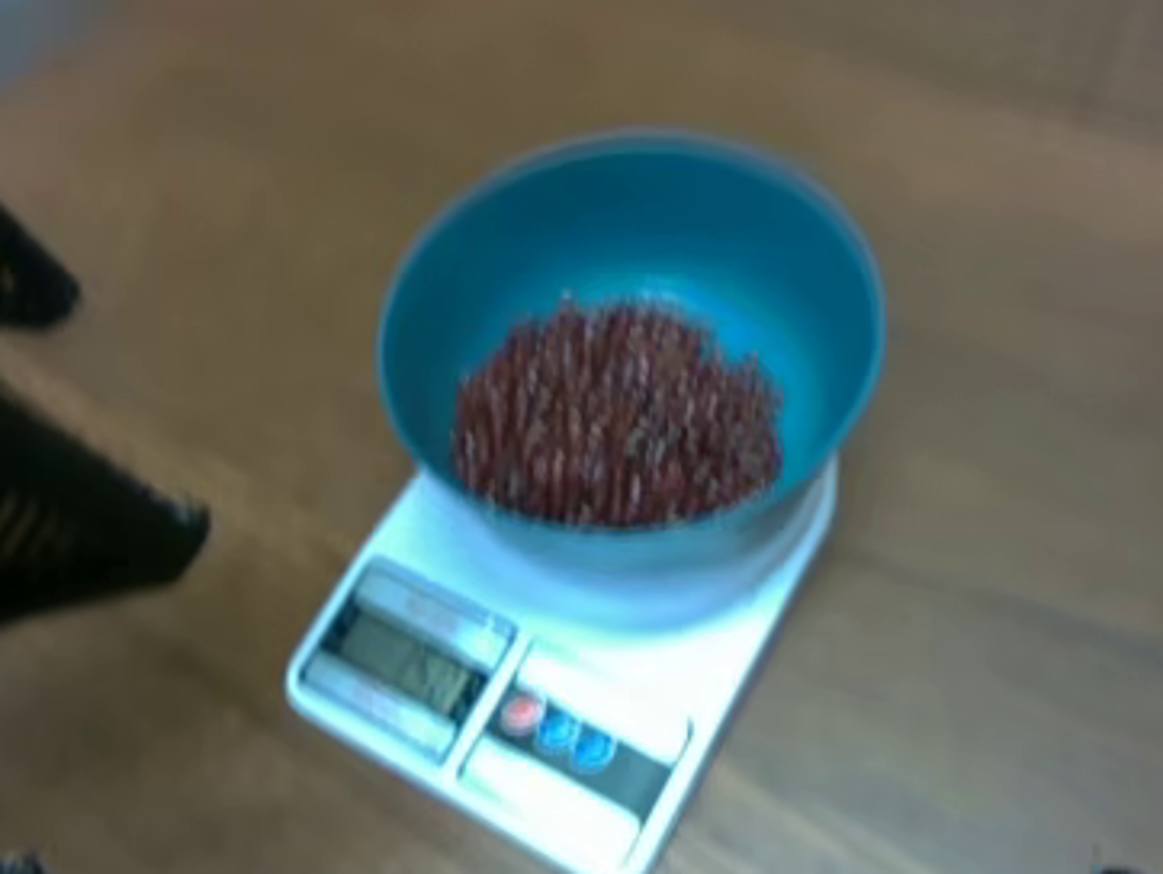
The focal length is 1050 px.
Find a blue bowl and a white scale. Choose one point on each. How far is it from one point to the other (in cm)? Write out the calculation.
Blue bowl: pixel (676, 220), depth ≈ 40.4 cm
White scale: pixel (531, 682), depth ≈ 37.8 cm
Difference across the image ≈ 18.4 cm
Depth difference = 40.4 − 37.8 = 2.6 cm
Distance = √(difference across the image² + depth difference²) = √(18.4² + 2.6²) = 18.6 cm
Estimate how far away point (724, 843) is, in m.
0.363
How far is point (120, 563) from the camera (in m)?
0.209
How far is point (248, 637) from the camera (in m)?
0.423
